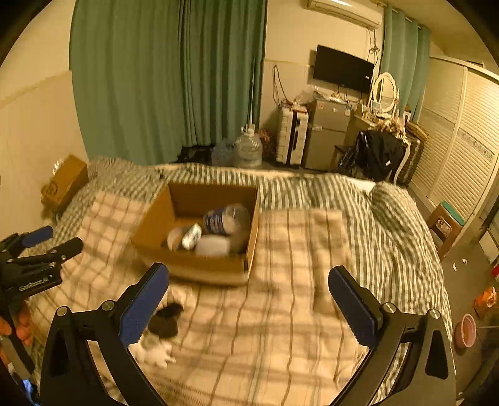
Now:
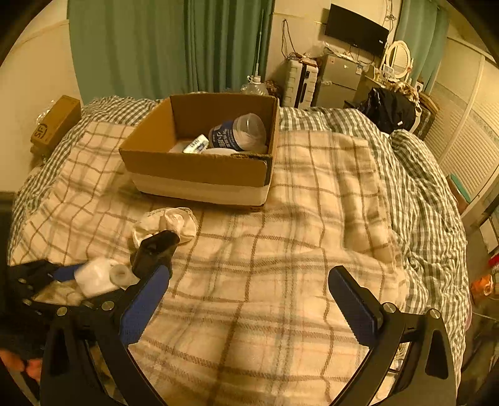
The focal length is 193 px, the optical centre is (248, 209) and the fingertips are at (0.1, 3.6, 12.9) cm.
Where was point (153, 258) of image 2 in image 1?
[164, 320]
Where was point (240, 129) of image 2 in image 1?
[228, 218]
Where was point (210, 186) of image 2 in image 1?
[204, 273]
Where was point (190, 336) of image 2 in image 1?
[192, 376]
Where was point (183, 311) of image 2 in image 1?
[187, 360]
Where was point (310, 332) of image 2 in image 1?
[273, 376]
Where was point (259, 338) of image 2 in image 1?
[238, 379]
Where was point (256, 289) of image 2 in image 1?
[238, 346]
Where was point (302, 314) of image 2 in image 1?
[269, 363]
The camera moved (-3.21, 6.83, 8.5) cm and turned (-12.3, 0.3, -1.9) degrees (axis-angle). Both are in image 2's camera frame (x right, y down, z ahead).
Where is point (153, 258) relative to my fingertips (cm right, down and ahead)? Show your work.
Match in image 1: (164, 320)
Lens distortion: too large to triangulate
Estimated depth ≈ 19.9 cm
Right of the camera ≈ -11.1 cm
Down from the camera ≈ 5.6 cm
From the fingertips = (right, down, depth) - fingertips = (-11.1, 5.6, 19.9) - (0.1, 3.6, 12.9) = (-11.2, 2.0, 7.0) cm
Would the fingertips close on that exact spot? no
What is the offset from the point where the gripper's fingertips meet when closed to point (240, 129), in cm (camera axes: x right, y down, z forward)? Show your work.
Match in image 1: (228, 218)
Lens distortion: too large to triangulate
Estimated depth ≈ 30.1 cm
Right of the camera ≈ -1.3 cm
Down from the camera ≈ -13.3 cm
From the fingertips = (right, down, depth) - fingertips = (-1.3, -13.3, 30.1) - (0.1, 3.6, 12.9) = (-1.4, -16.9, 17.2) cm
Would the fingertips close on that exact spot? no
